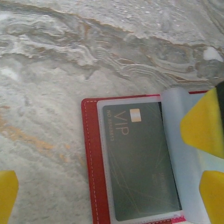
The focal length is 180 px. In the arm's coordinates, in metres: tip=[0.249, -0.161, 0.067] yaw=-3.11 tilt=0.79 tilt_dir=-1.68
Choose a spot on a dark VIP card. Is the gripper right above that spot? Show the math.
Dark VIP card: pixel (141, 164)
Spot straight below the gripper: (99, 179)
Gap right in the image ≈ 0.032 m
Gap up in the image ≈ 0.011 m
Image right, in the arm's axes = (cos(yaw), sin(yaw)) = (cos(-3.11), sin(-3.11)) = (-1.000, -0.032)
Image up, in the arm's axes = (-sin(yaw), cos(yaw)) = (0.032, -1.000)
Move = gap right * image right + gap up * image up = 0.032 * (-1.000, -0.032) + 0.011 * (0.032, -1.000) = (-0.032, -0.012) m
New position = tip + move = (0.249, -0.161) + (-0.032, -0.012) = (0.217, -0.173) m
Length of the move = sqrt((-0.032)^2 + (-0.012)^2) = 0.034 m
Lined up (within 0.02 m)? 0.034 >= 0.02, so no
